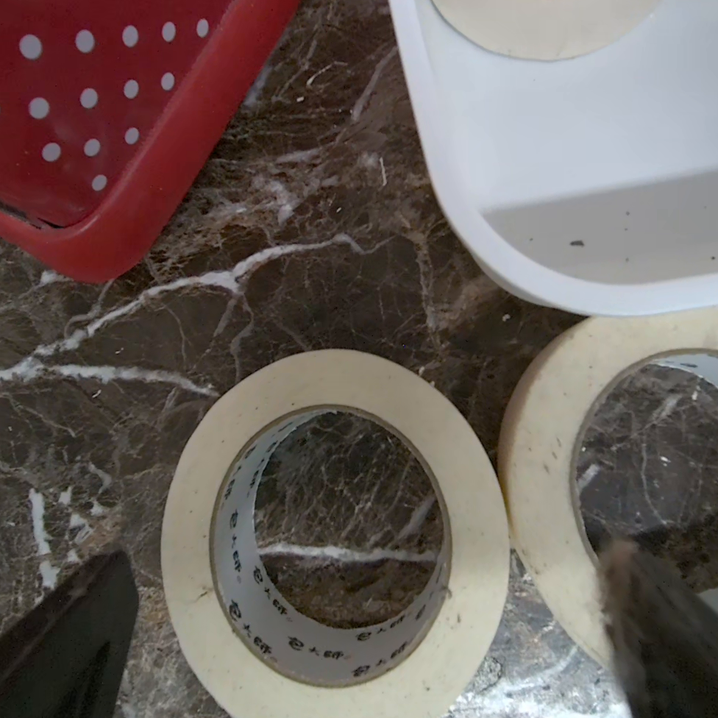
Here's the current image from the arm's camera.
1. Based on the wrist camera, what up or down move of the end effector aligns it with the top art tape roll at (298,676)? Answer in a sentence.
In the gripper frame, the vertical correction needed to align with the top art tape roll at (298,676) is 8.2 centimeters down.
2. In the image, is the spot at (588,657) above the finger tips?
No.
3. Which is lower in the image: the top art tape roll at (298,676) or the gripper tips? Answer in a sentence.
The top art tape roll at (298,676) is lower in the image.
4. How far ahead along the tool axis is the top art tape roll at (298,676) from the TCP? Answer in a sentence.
Counting only the direction the gripper points, the top art tape roll at (298,676) is ahead of the jaw tips by 2.6 centimeters.
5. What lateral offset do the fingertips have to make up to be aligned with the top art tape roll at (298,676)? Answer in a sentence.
To line the gripper up with the top art tape roll at (298,676), it needs to move 2.2 centimeters to the left.
